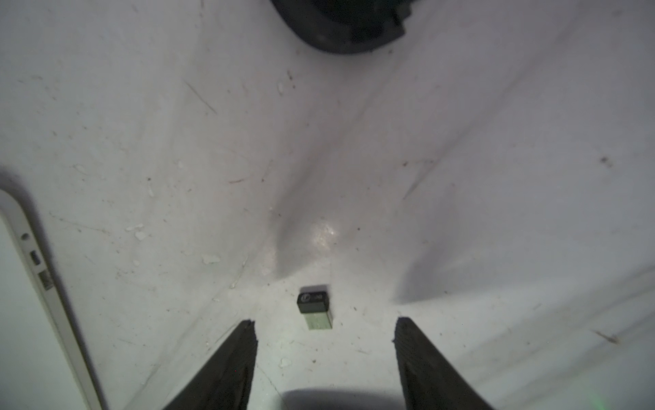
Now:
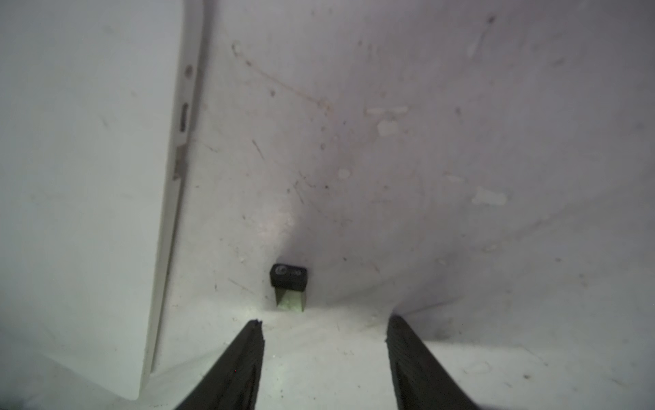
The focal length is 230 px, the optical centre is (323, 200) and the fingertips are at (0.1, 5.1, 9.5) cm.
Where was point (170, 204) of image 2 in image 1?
[53, 304]
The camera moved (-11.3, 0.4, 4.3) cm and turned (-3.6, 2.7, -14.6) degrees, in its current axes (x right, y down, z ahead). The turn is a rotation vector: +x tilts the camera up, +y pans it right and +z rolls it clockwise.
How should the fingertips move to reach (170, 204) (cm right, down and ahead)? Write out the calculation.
In image 1: (53, 304)
Lens distortion: small
Without the rotation = (53, 304) rotated by (3.6, -2.7, 14.6) degrees = (14, 218)
Shift in x = 14 - 170 = -156 px
Pixels from centre = 14 - 323 = -309 px
Depth = (focal length * move right - pixels from centre * move ahead) / shift = (230 * (-11.3) - (-309) * 4.3) / (-156) = (-2599 - (-1328.7)) / (-156) = -1270.3 / (-156) = 8.1 cm
Right of the camera = (x - centre x) * depth / focal length = (170 - 323) * 8.1 / 230 = -5.4 cm
Down from the camera = (y - centre y) * depth / focal length = (204 - 200) * 8.1 / 230 = 0.1 cm
Offset = (right, down, depth) - fingertips = (-5.4, 0.1, 8.1) - (0.1, 5.1, 9.5) = (-5.5, -5.0, -1.4) cm
Would closing now pinch that exact spot? no
